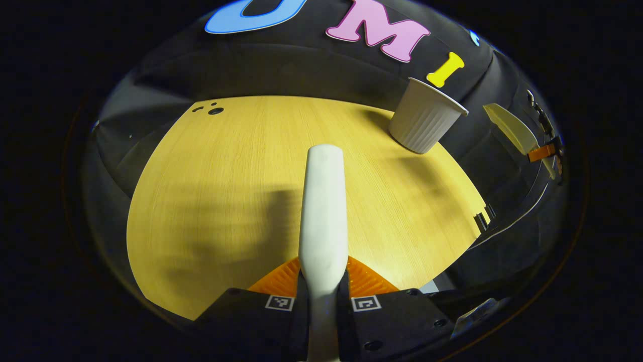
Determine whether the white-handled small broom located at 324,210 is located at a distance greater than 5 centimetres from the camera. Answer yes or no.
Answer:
Yes
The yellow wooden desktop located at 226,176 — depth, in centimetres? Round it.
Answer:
Approximately 24 centimetres.
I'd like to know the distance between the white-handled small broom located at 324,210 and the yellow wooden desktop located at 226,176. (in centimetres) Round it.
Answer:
Best guess: 21 centimetres.
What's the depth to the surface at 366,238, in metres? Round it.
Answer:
0.22 metres, roughly.
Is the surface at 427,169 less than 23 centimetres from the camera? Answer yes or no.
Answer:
No
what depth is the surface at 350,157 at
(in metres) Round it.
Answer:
Estimated at 0.33 metres.
